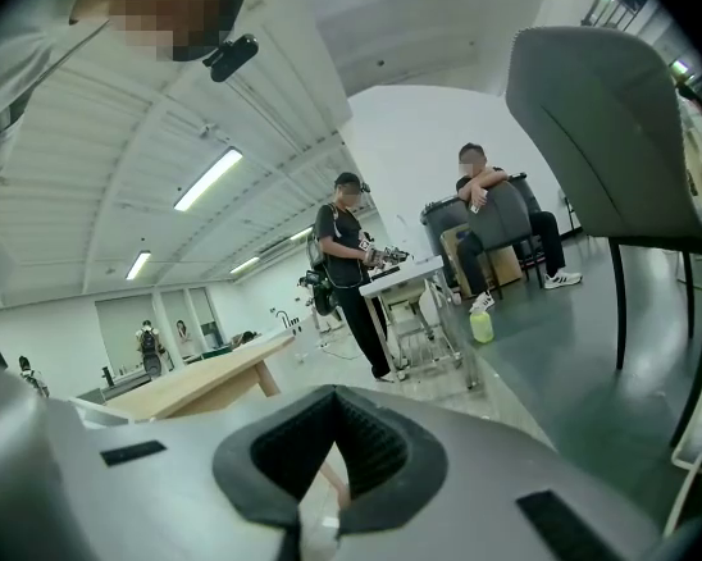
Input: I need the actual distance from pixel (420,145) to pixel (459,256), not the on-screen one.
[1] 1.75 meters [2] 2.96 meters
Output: [1]
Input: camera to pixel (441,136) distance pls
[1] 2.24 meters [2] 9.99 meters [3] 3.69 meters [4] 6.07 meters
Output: [1]
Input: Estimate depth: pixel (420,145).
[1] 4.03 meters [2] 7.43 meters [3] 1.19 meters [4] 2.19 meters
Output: [4]
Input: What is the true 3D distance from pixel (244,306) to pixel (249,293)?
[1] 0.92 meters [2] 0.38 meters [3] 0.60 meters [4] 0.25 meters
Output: [2]
